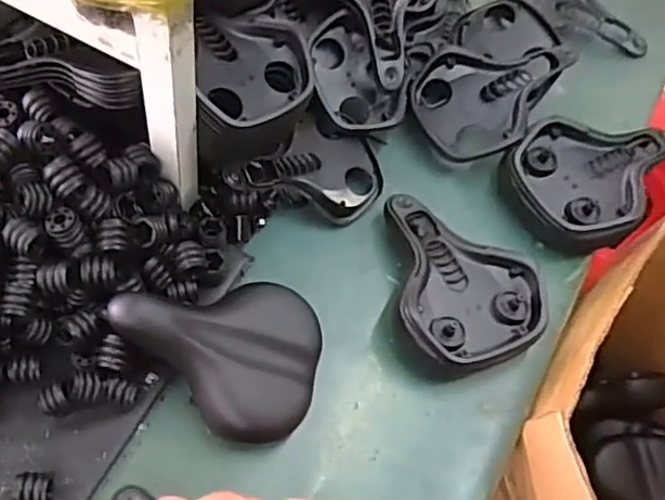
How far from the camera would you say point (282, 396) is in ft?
2.25

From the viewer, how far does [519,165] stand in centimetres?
93.4

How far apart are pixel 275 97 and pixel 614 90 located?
63.0 cm

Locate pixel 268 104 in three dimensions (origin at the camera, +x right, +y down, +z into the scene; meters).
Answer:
(-0.084, -0.171, 0.763)

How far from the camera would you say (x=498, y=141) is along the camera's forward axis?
0.95m

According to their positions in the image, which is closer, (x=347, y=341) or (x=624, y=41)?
(x=347, y=341)

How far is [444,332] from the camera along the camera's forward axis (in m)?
0.78

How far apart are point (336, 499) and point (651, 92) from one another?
2.790ft

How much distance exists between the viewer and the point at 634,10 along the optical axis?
3.989 feet

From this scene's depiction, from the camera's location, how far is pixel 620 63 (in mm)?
1147

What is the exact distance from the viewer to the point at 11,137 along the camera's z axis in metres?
0.65

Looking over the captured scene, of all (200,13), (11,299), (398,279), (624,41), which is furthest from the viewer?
(624,41)

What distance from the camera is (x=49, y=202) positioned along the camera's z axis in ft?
2.12

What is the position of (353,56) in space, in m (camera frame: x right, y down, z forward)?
(0.019, -0.272, 0.951)

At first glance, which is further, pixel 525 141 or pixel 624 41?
pixel 624 41

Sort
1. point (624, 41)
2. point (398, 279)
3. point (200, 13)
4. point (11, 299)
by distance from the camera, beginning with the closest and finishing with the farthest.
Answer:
point (11, 299) → point (200, 13) → point (398, 279) → point (624, 41)

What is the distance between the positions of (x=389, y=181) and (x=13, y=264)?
55.4 centimetres

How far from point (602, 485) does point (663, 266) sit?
1.428 ft

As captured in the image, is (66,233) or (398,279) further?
(398,279)

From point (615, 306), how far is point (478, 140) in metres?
0.29

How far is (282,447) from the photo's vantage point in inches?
28.97

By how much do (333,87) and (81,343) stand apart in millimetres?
519

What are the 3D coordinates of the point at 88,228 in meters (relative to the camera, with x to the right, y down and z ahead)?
(-0.286, -0.025, 0.683)
